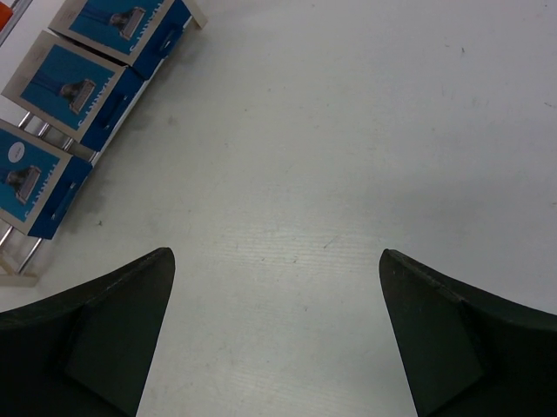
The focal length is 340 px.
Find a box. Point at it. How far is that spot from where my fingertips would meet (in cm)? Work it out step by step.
Where the fingertips would meet: at (269, 250), depth: about 14.9 cm
Box: at (74, 89), depth: about 44.6 cm
Ahead = object depth - fingertip depth = 44.6 - 14.9 = 29.7 cm
Right of the fingertips: about -26.3 cm
Down from the fingertips: about -17.5 cm
Total distance = sqrt(ahead^2 + right^2 + down^2) = sqrt(29.7^2 + (-26.3)^2 + (-17.5)^2) = 43.4 cm
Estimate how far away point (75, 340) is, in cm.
7.9
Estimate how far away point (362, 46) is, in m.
0.413
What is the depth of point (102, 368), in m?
0.091
